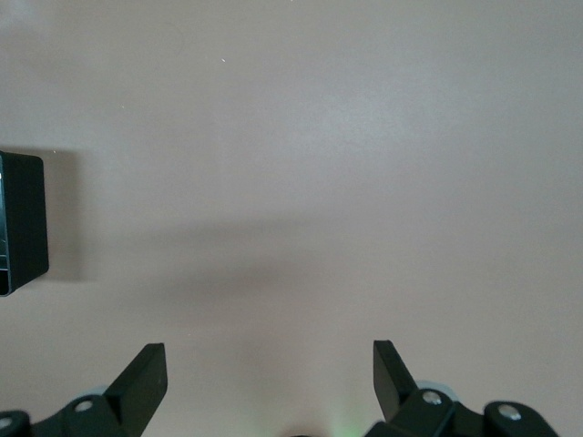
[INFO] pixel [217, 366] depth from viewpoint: 70 cm
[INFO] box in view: yes
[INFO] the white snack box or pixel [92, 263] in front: not in frame
